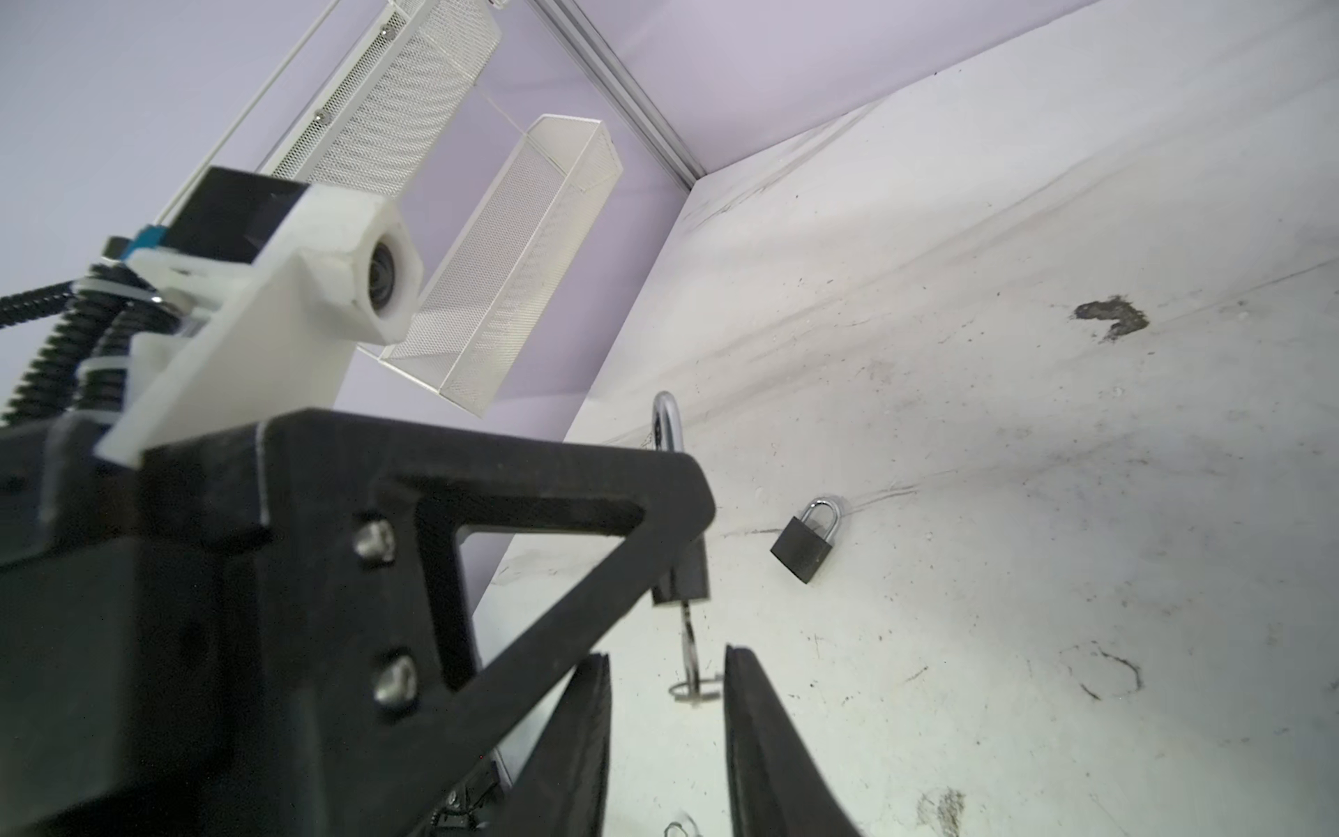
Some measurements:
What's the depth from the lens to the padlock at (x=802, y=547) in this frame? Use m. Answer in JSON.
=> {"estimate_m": 0.302}
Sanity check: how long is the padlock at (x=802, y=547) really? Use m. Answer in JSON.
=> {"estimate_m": 0.053}
